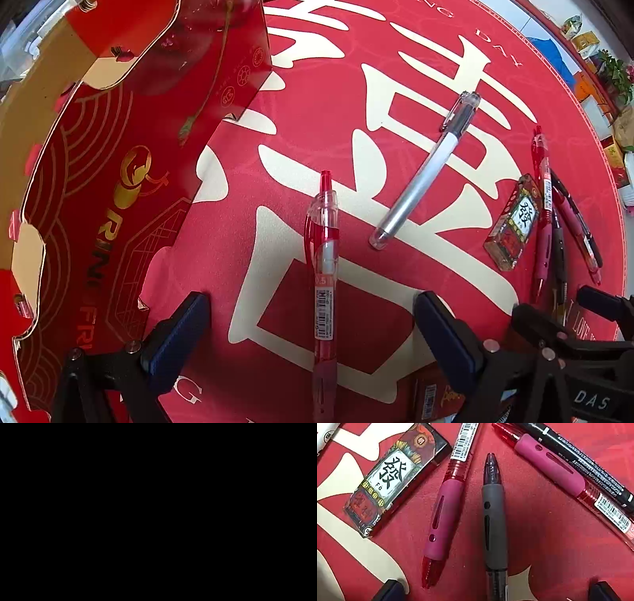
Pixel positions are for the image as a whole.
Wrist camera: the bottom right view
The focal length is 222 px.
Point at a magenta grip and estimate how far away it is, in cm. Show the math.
Position in the image: (444, 515)
Edge pixels: (435, 559), (454, 479)
Span in the image = √((454 - 435)² + (559 - 479)²) = 82 px
True span ≈ 7.3 cm
Distance = focal length × true span / span in the image = 222 × 7.3 / 82 = 19.8 cm
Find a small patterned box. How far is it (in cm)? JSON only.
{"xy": [396, 478], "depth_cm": 18.7}
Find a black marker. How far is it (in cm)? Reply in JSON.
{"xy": [584, 471], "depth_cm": 19.4}
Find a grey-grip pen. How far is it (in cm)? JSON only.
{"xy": [495, 532], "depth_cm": 18.4}
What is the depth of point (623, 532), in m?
0.189
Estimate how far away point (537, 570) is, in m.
0.203
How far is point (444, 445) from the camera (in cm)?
18.9
